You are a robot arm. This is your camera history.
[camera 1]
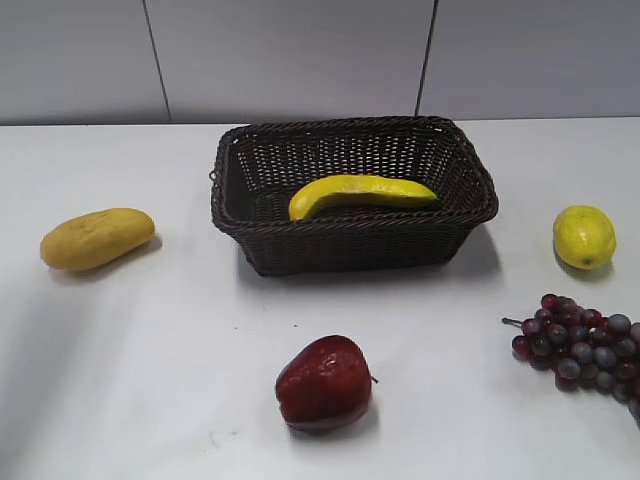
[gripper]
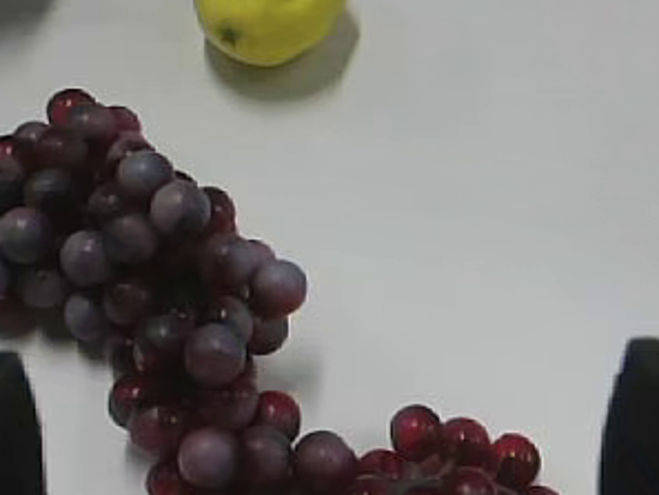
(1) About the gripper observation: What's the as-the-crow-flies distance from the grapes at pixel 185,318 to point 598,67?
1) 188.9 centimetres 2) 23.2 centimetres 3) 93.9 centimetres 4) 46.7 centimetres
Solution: 2
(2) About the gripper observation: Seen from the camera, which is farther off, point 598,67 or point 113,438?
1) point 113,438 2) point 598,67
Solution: 2
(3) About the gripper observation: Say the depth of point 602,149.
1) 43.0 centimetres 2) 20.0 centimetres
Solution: 1
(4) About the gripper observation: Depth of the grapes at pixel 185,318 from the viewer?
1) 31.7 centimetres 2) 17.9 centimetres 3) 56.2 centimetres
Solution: 1
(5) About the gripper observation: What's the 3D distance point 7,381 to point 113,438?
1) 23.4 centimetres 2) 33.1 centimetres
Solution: 1
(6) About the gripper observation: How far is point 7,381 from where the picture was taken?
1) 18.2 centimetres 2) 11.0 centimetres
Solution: 2
